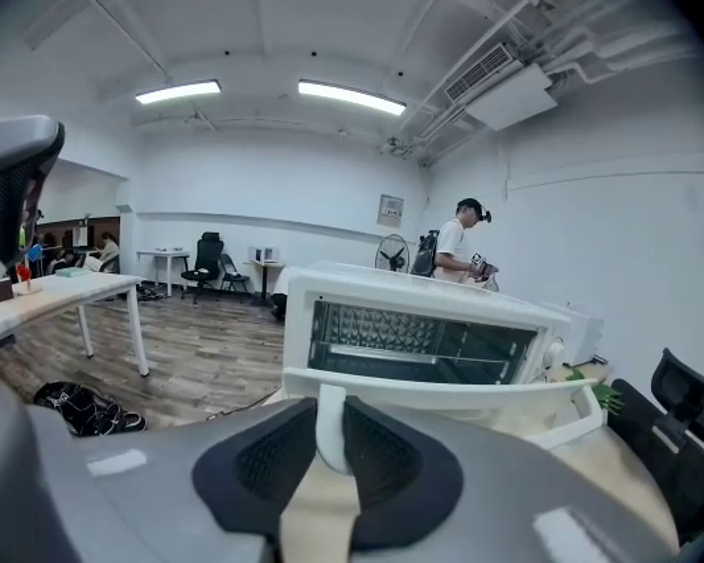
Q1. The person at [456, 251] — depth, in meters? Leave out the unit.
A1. 1.447

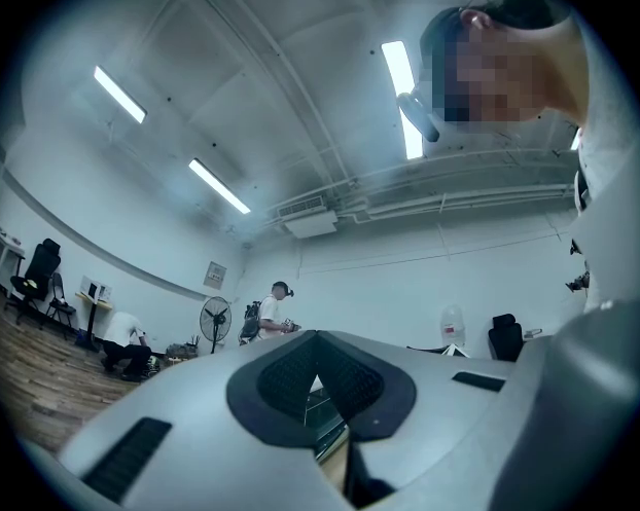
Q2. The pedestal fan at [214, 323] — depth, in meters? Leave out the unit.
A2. 2.348

